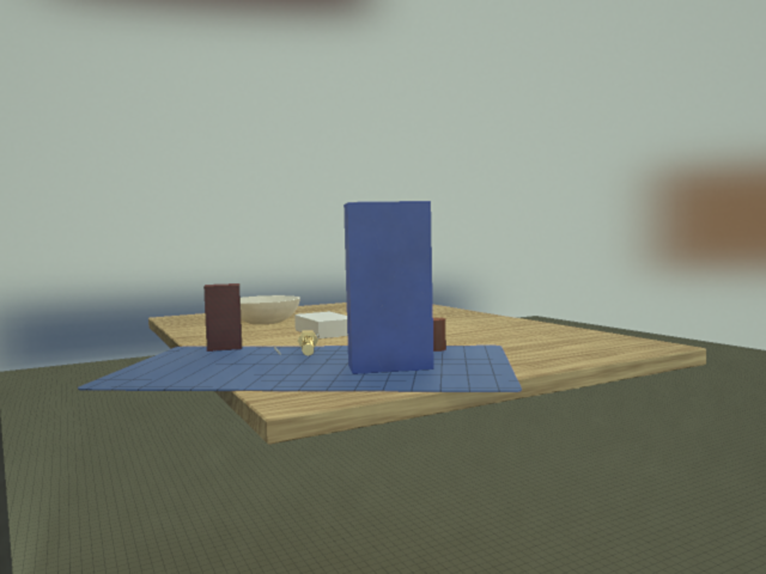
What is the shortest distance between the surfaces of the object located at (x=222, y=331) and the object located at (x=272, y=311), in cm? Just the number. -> 24.3
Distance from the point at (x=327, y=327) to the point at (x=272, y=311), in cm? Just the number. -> 22.4
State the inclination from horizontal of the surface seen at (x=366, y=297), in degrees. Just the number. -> 90
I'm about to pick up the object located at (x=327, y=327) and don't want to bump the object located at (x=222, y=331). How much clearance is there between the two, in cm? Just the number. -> 14.9
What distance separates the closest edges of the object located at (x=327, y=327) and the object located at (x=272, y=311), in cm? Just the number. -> 8.4
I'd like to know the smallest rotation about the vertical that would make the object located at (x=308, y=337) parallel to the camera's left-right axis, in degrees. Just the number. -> 83
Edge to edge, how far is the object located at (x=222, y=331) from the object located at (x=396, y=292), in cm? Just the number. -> 25.2
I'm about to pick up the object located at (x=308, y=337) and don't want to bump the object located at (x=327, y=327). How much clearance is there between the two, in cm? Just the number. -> 10.5
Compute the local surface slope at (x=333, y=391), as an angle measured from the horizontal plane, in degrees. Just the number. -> 3
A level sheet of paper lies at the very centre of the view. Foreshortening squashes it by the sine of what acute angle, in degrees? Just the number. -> 5
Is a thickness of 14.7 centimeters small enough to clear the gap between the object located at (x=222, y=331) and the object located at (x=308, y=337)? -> No.
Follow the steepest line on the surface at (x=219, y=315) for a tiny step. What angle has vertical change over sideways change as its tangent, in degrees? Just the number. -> 90
